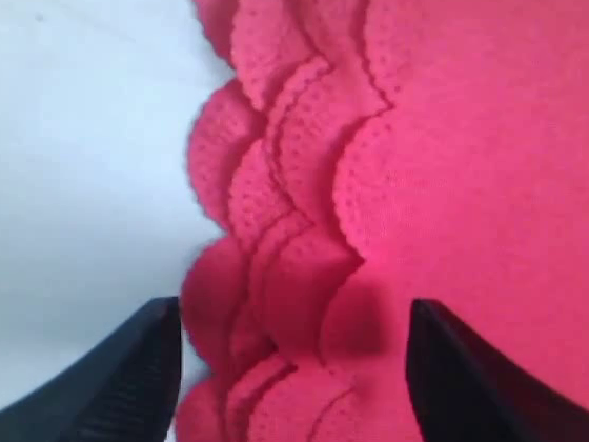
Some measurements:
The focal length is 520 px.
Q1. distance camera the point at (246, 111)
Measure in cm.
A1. about 11.7cm

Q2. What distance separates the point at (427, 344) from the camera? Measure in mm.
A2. about 106mm

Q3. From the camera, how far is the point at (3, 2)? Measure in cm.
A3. about 10.9cm

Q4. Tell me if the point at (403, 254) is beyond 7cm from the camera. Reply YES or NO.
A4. YES

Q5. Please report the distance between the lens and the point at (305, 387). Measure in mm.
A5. about 136mm

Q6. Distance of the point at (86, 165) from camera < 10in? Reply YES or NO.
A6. YES

